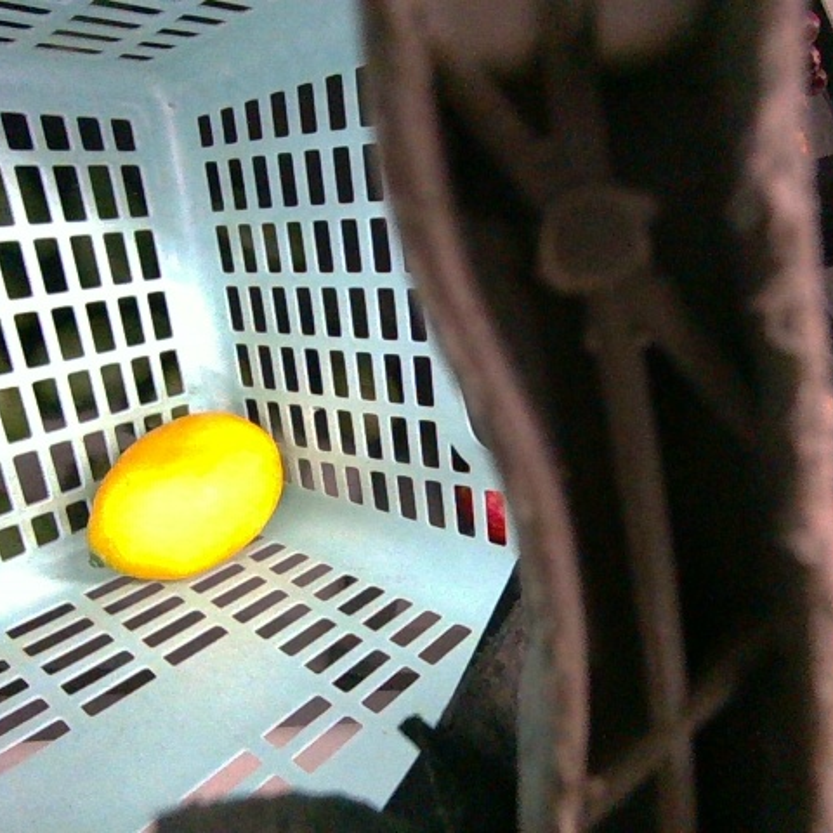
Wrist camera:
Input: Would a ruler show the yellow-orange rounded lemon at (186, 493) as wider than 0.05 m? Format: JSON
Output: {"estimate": true}
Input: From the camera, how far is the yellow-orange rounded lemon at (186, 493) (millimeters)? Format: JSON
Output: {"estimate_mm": 296}
